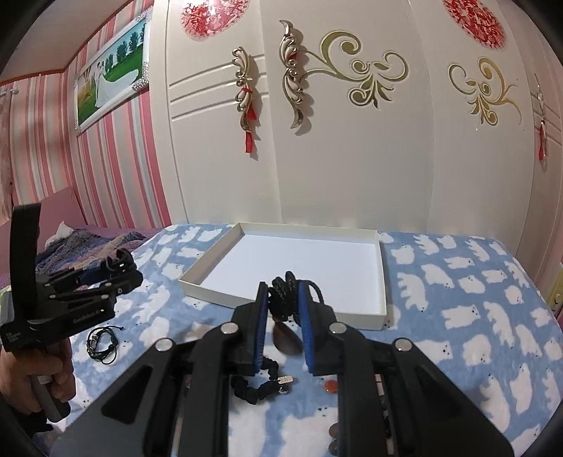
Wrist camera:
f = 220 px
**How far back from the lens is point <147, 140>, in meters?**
1.204 meters

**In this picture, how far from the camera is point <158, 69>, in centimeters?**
44.8 centimeters

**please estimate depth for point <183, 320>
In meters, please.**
0.293 meters

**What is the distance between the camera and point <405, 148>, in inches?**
16.5 inches

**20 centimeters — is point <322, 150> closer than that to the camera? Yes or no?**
no

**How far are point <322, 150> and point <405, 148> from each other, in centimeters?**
19.9 centimeters

